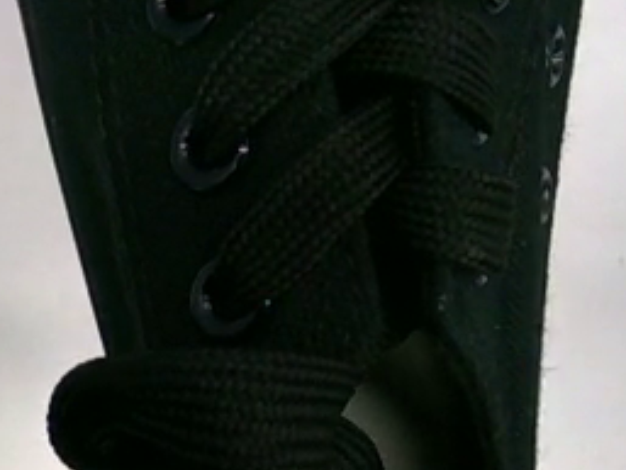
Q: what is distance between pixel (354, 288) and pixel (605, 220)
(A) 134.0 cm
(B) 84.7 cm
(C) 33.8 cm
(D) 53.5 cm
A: C
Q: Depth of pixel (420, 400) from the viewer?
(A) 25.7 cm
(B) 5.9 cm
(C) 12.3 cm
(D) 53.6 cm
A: C
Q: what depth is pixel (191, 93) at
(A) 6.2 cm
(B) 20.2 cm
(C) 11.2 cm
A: C
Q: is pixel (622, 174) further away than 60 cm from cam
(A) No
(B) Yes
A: A
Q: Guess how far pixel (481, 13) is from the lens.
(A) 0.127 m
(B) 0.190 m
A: A
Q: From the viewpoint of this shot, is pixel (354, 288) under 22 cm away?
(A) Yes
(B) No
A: A
